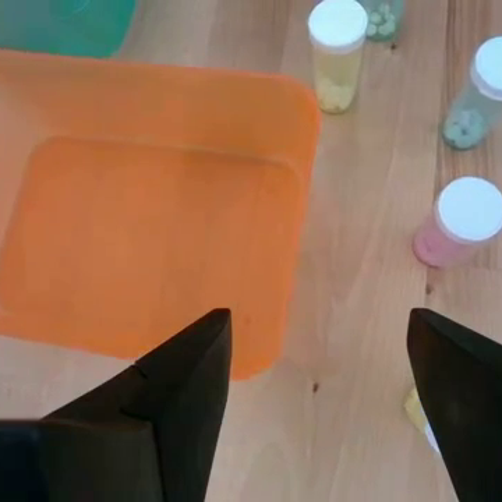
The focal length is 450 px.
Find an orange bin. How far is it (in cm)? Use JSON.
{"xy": [91, 209], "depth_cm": 26.0}
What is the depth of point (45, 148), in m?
0.272
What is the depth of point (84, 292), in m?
0.249
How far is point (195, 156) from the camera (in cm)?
26.2
